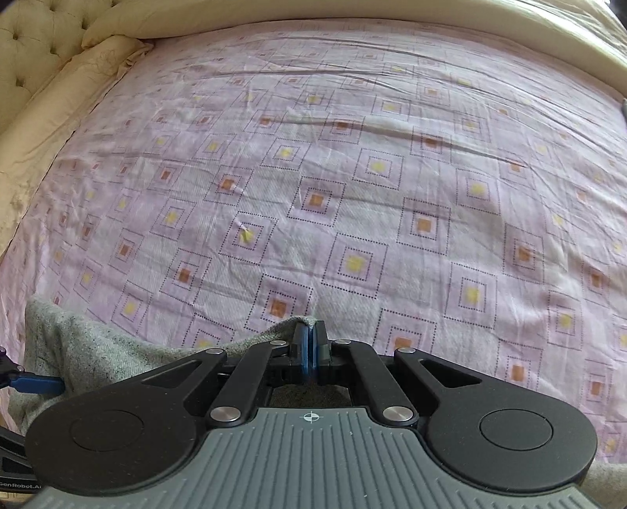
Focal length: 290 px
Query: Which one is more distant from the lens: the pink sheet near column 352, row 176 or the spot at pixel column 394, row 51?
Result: The spot at pixel column 394, row 51
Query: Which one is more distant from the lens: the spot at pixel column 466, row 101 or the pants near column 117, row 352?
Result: The spot at pixel column 466, row 101
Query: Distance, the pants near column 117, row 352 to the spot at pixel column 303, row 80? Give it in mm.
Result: 334 millimetres
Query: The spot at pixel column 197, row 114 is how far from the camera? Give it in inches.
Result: 12.1 inches
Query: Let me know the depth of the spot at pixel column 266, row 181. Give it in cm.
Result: 23.7 centimetres
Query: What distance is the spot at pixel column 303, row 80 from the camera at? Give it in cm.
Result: 30.2 centimetres
